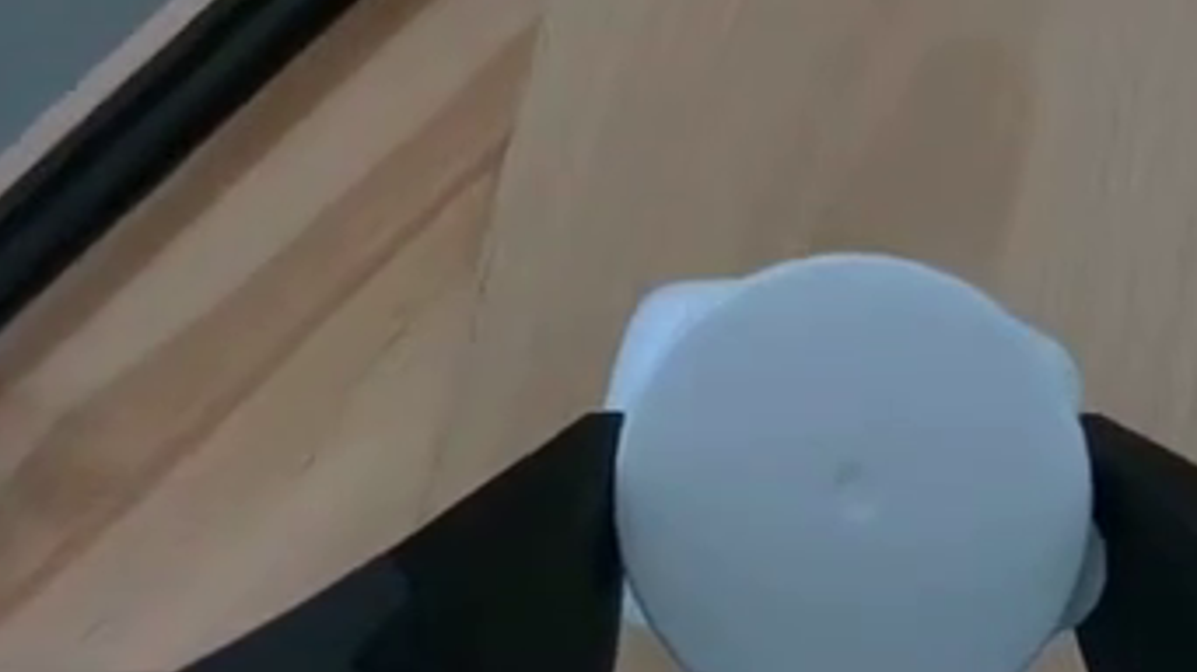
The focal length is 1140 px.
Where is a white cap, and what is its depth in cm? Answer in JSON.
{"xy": [855, 463], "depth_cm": 8.9}
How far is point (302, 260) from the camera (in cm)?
33.0
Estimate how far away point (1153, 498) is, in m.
0.087
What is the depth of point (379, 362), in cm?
32.7
